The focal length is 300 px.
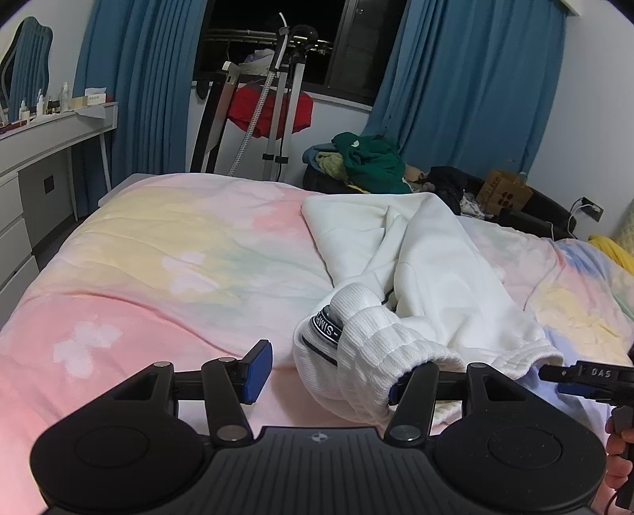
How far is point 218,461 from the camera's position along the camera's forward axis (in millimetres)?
49

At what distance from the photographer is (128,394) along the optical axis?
74mm

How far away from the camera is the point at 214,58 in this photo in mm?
1552

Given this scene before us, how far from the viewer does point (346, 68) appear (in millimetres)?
1518

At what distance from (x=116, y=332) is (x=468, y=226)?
2.440ft

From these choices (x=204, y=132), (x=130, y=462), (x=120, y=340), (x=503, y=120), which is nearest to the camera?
(x=130, y=462)

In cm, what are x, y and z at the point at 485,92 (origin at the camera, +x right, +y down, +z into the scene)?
(101.8, -112.4, 133.0)

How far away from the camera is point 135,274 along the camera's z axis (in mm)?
306

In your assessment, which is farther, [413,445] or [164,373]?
[164,373]

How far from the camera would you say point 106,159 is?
133.6cm

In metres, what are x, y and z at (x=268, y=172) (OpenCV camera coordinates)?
(-0.226, -0.460, 1.242)

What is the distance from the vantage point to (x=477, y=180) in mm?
1613

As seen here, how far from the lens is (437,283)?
1.084 ft

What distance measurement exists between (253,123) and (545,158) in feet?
6.205

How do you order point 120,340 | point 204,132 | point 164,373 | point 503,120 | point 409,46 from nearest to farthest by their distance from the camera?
point 164,373, point 120,340, point 204,132, point 409,46, point 503,120

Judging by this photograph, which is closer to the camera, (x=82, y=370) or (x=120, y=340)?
(x=82, y=370)

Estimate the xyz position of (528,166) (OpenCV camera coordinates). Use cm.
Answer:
(148.2, -77.3, 158.5)

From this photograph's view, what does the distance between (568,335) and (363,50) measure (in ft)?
6.145

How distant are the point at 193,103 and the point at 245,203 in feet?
4.832

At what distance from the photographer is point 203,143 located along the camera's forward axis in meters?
0.919

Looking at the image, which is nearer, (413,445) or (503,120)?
(413,445)

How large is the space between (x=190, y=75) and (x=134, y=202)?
1.414 m

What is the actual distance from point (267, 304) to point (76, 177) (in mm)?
1984
